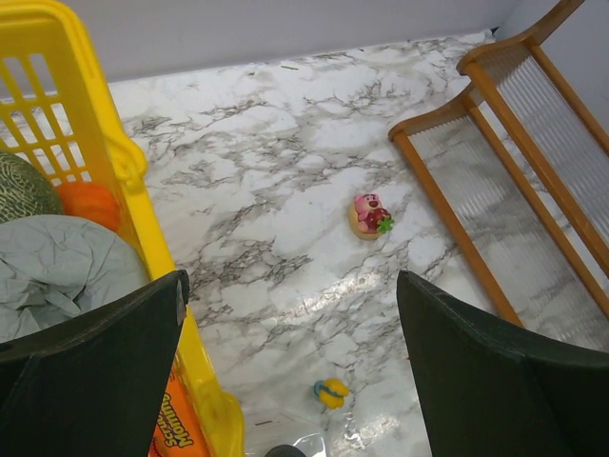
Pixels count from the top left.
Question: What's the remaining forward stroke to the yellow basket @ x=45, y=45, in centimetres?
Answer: Roughly 19.8 cm.

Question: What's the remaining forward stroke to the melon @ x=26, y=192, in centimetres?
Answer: Roughly 13.0 cm.

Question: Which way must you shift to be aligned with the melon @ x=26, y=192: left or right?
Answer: Left.

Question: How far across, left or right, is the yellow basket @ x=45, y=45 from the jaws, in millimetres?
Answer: Left: 185 mm.

